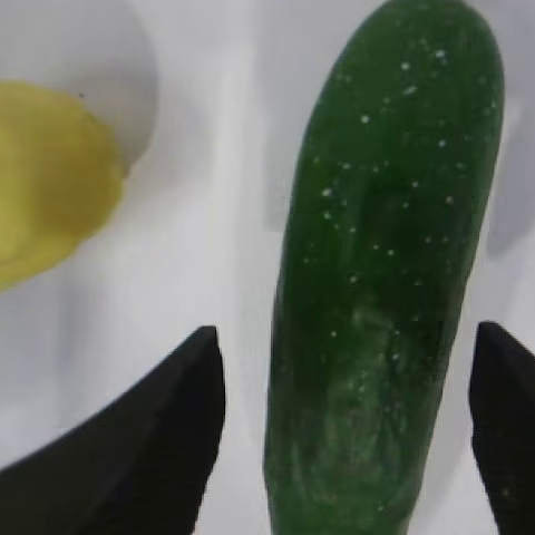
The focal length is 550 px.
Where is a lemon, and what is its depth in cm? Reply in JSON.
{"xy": [39, 183], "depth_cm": 11.7}
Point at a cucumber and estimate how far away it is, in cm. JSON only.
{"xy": [380, 279], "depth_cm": 11.3}
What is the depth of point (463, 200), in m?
0.113
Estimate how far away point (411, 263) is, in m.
0.113
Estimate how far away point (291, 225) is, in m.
0.122
